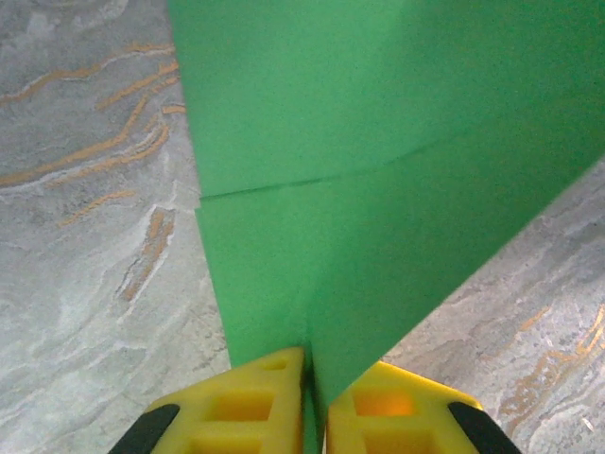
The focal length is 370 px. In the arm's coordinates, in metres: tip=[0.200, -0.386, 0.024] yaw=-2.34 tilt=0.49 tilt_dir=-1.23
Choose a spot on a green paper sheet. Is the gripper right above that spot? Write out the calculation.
Green paper sheet: pixel (379, 141)
Going straight down, the gripper lands at: (305, 356)
Gap right in the image ≈ 0.020 m
Gap up in the image ≈ 0.058 m
Image right, in the arm's axes = (cos(yaw), sin(yaw)) = (cos(-2.34), sin(-2.34)) = (-0.696, -0.718)
Image up, in the arm's axes = (-sin(yaw), cos(yaw)) = (0.718, -0.696)
Move = gap right * image right + gap up * image up = 0.020 * (-0.696, -0.718) + 0.058 * (0.718, -0.696) = (0.028, -0.055) m
Target = tip + move = (0.200, -0.386) + (0.028, -0.055) = (0.228, -0.441) m
Length of the move = sqrt(0.028^2 + (-0.055)^2) = 0.062 m
Lined up (within 0.02 m)? 0.062 >= 0.02, so no
